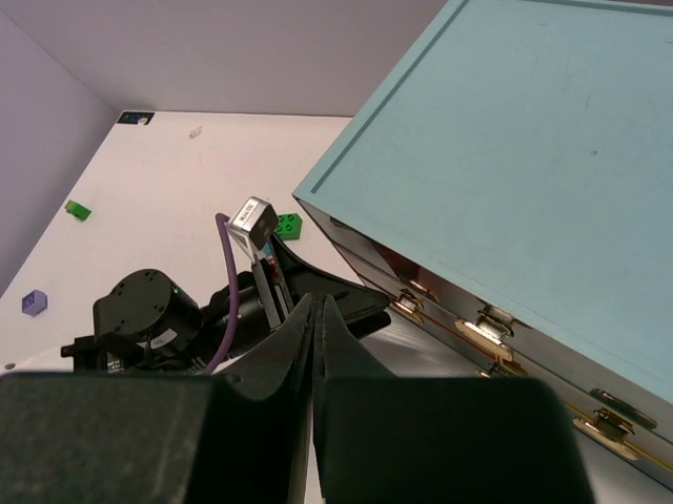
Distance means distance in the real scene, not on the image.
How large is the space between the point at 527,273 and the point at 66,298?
760 mm

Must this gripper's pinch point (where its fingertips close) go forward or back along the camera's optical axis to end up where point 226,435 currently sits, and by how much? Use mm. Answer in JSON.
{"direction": "back", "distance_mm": 110}

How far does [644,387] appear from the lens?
18.4 centimetres

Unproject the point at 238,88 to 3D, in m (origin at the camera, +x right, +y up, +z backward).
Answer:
(-0.168, 0.289, -0.699)

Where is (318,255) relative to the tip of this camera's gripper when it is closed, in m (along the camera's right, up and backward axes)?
(-0.019, 0.020, -0.414)

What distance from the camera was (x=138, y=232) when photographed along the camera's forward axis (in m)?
0.723

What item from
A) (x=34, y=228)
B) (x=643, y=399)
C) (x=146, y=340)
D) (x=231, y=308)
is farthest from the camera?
(x=34, y=228)

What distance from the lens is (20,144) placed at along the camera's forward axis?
80.1 cm

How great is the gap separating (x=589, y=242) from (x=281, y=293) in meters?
0.222

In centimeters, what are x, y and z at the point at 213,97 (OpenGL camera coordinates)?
(-22.4, 29.5, -74.8)

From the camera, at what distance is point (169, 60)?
69.7cm

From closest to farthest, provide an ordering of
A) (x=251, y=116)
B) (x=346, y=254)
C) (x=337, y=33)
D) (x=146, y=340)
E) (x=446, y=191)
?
1. (x=446, y=191)
2. (x=146, y=340)
3. (x=346, y=254)
4. (x=337, y=33)
5. (x=251, y=116)

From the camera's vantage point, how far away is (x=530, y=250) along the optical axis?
0.757 feet

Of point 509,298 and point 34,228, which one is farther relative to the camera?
point 34,228

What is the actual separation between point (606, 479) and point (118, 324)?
424mm

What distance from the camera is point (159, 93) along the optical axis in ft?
2.648

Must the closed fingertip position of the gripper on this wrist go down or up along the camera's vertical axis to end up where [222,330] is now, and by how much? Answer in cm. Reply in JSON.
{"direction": "down", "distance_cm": 4.5}

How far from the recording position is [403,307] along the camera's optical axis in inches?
14.12

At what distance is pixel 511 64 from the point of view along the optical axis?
11.47 inches

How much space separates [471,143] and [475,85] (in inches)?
2.06

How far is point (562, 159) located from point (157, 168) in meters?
0.729

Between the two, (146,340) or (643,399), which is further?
(146,340)

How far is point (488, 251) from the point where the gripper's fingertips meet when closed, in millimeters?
132

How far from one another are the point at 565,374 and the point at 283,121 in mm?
602

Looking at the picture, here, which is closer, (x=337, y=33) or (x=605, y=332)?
(x=605, y=332)

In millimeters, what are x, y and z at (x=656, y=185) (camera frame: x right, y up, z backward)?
(174, 40, -221)

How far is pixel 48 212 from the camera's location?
0.867m
